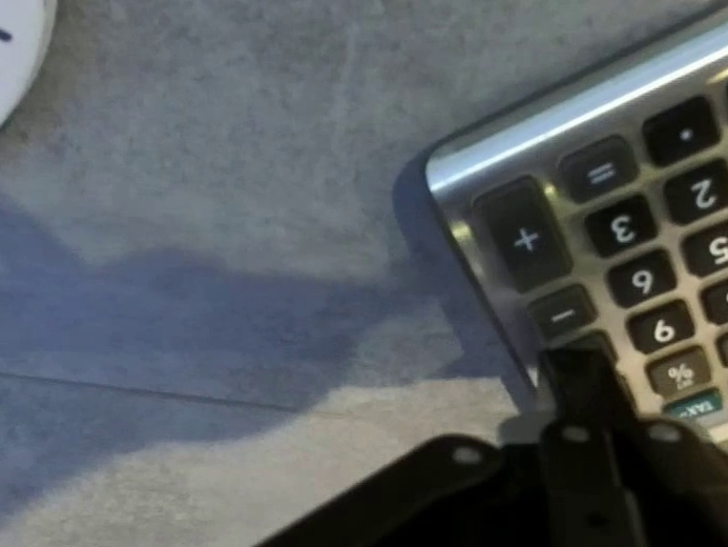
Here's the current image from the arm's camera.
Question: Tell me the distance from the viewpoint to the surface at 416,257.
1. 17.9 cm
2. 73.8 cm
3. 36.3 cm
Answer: 1

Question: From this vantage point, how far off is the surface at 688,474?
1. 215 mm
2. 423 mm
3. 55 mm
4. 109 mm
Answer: 4

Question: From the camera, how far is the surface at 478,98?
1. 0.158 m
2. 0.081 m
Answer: 1

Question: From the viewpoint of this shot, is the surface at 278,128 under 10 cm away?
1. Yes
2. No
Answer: 2

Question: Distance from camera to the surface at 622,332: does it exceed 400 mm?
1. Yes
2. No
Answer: 2

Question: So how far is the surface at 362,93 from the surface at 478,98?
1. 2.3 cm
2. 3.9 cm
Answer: 1

